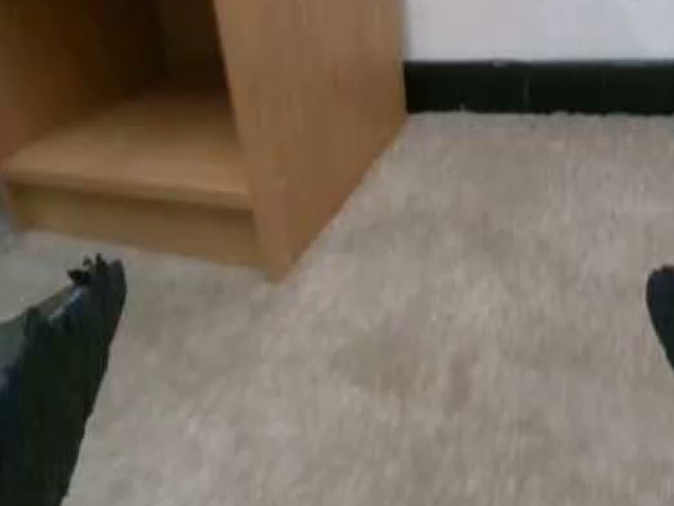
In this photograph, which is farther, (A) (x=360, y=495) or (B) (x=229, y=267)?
(B) (x=229, y=267)

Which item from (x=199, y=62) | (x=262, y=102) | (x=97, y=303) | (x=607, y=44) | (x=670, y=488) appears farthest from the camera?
(x=199, y=62)

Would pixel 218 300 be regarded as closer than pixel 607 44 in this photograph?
Yes

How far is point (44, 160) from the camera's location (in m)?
0.726

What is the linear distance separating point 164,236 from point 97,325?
0.558 meters

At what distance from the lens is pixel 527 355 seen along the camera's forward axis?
0.457 meters

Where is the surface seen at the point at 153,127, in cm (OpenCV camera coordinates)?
(-21.7, -11.1, 74.4)

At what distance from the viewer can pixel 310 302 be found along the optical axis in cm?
55.4

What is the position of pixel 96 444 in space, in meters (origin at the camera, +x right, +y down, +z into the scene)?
(-0.182, 0.109, 0.468)

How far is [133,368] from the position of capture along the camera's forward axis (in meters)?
0.530

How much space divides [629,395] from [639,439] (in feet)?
0.105

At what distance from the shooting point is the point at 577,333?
0.463m

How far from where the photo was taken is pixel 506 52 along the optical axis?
0.750 meters

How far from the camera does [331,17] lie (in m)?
0.635

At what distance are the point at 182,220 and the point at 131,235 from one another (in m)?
0.084

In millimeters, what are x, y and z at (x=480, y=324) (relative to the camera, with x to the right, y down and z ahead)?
(112, 42, 490)

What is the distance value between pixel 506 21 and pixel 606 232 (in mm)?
267

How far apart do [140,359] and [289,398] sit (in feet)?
0.497

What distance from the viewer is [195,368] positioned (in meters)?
0.516

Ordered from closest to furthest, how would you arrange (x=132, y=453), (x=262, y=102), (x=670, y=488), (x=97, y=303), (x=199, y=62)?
(x=97, y=303) → (x=670, y=488) → (x=132, y=453) → (x=262, y=102) → (x=199, y=62)

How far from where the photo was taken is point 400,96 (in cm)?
79.1

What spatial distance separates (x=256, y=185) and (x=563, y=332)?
272 millimetres

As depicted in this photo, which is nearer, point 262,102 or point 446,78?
point 262,102
